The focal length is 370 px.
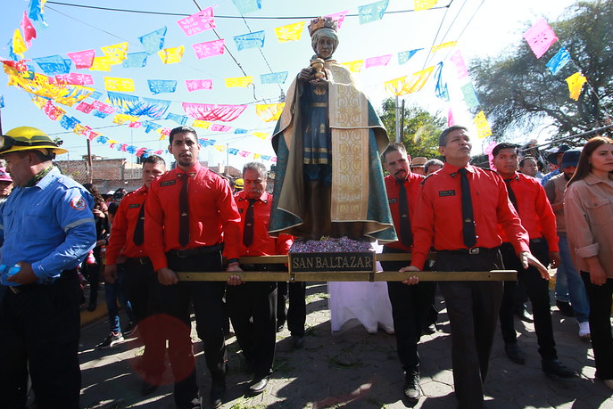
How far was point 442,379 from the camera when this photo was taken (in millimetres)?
3381

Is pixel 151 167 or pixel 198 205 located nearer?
pixel 198 205

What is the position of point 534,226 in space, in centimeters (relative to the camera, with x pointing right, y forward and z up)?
(228, 366, -22)

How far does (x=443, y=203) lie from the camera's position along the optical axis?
2.83 m

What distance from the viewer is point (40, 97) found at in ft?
25.4

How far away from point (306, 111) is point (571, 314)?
4393mm

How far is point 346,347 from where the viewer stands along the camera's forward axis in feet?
14.0

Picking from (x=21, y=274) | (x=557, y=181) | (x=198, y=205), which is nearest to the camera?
(x=21, y=274)

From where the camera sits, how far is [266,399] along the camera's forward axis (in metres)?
3.18

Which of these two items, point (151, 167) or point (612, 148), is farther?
point (151, 167)

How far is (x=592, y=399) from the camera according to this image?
291cm

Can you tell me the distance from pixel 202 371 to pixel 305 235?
1.94 metres

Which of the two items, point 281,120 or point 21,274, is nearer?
point 21,274

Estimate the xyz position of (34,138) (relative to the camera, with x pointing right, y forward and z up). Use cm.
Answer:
(-194, 260, 47)

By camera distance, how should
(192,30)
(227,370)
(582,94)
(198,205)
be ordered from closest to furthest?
(198,205) < (227,370) < (192,30) < (582,94)

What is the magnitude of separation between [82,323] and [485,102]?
22621 millimetres

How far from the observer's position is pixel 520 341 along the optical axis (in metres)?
4.13

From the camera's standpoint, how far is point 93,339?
16.3 feet

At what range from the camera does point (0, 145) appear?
2.53 meters

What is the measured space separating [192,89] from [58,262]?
22.0 ft

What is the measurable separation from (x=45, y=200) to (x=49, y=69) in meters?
5.68

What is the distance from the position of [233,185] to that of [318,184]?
5041 mm

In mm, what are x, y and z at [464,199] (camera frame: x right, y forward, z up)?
(1212, 2797, 43)
